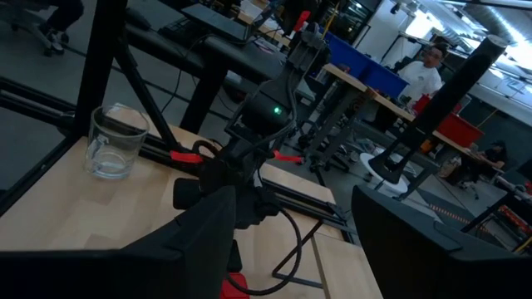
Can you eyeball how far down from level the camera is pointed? roughly 29°
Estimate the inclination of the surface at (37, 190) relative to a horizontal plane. roughly 0°
